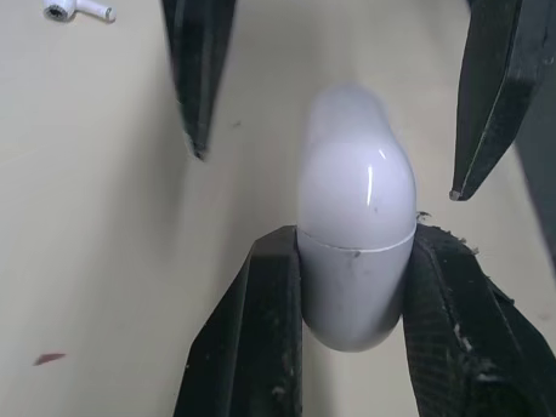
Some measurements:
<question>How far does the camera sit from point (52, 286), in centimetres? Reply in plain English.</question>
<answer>Point (52, 286) appears at a camera distance of 15.9 centimetres.</answer>
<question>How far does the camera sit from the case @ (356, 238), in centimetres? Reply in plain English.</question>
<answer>The case @ (356, 238) appears at a camera distance of 7.4 centimetres.</answer>
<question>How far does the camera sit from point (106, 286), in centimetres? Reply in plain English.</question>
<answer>Point (106, 286) appears at a camera distance of 16.1 centimetres.</answer>
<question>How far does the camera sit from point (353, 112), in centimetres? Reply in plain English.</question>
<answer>Point (353, 112) appears at a camera distance of 8.6 centimetres.</answer>
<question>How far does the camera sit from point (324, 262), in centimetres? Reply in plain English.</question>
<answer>Point (324, 262) appears at a camera distance of 7.7 centimetres.</answer>
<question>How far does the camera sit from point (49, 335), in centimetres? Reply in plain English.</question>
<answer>Point (49, 335) appears at a camera distance of 15.0 centimetres.</answer>
